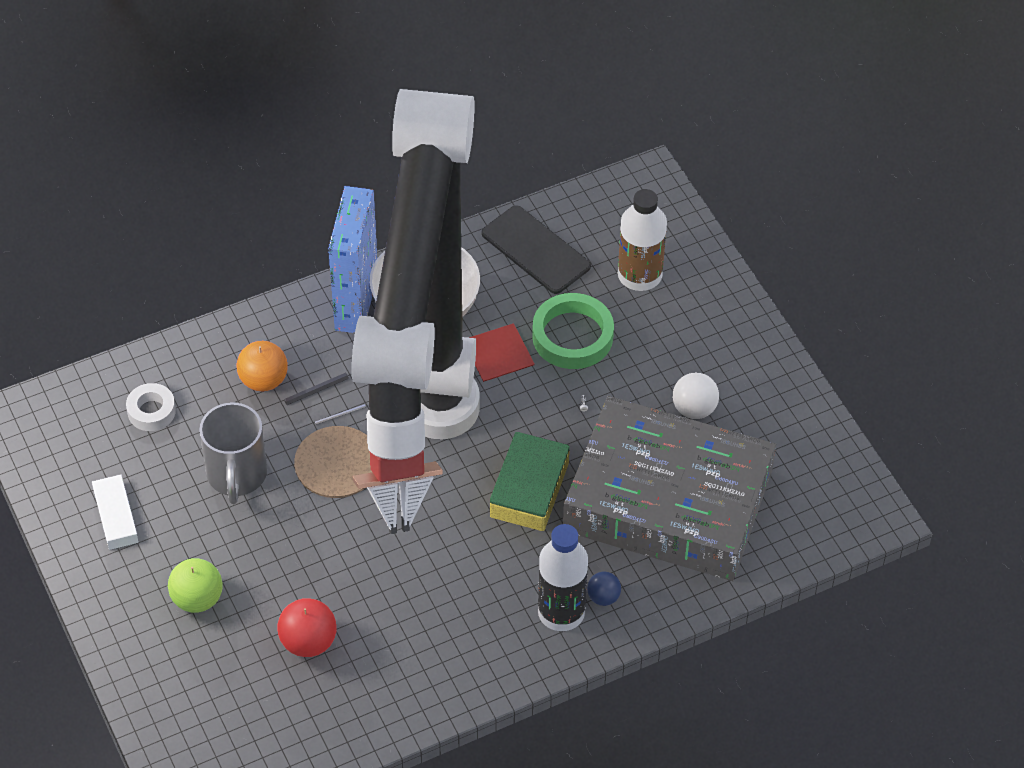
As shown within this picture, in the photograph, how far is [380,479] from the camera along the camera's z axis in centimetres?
282.4

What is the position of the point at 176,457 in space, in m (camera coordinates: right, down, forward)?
(-0.408, 0.089, 3.173)

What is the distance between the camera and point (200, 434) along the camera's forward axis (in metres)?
3.083

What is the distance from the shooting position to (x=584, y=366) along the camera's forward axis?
3255mm

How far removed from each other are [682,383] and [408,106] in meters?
0.605

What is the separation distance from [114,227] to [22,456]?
4.172 feet

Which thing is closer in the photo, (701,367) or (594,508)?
(594,508)

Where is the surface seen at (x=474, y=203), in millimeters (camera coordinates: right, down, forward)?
(-64, -306, 4429)

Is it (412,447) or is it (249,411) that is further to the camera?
(249,411)

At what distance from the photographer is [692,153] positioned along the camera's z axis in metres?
4.498

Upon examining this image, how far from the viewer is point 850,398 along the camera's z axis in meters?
4.196

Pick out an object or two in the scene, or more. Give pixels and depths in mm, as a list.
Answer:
- box (115, 512): 3101 mm

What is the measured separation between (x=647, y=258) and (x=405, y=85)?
55.34 inches

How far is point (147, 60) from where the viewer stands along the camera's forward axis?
15.142 ft

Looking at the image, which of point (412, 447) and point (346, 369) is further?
point (346, 369)

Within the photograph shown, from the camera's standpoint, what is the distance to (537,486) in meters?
3.108

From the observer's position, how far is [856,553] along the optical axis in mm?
3100

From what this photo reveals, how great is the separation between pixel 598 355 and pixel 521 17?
156.5 centimetres
